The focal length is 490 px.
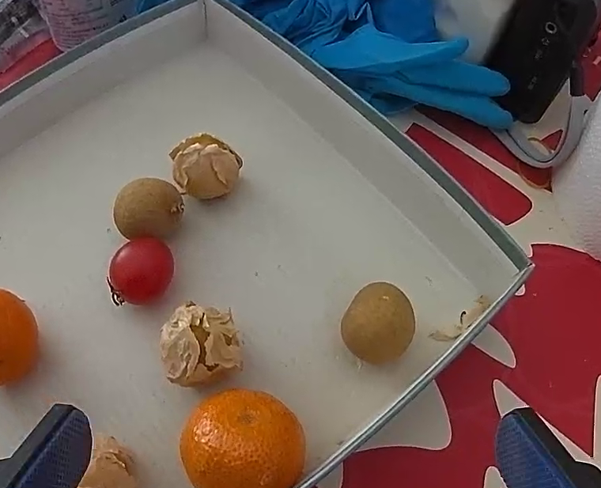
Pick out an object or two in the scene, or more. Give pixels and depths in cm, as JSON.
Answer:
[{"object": "mandarin", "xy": [243, 448], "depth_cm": 12.5}, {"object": "shallow white tray", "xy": [444, 195], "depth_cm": 17.6}]

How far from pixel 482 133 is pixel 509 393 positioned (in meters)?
0.13

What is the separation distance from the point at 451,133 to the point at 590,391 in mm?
138

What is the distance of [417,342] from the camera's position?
17.6 centimetres

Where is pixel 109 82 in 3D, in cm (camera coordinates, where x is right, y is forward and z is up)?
(-9.7, 22.8, 8.4)

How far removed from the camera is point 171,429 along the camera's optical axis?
156 millimetres

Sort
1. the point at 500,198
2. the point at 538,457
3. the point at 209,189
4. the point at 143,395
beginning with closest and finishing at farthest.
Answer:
the point at 538,457 → the point at 143,395 → the point at 209,189 → the point at 500,198

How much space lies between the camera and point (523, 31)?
19.8 cm

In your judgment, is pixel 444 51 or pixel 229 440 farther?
pixel 444 51

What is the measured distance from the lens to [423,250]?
0.638 ft

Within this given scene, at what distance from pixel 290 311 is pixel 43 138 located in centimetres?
15.1

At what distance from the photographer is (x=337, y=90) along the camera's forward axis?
194mm

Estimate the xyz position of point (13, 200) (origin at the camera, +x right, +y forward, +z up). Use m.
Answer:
(-0.132, 0.197, 0.022)

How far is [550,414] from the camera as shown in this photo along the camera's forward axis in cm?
16.5

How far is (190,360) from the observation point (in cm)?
14.6

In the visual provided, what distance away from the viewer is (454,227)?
0.18m

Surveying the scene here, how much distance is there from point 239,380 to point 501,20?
19.9cm
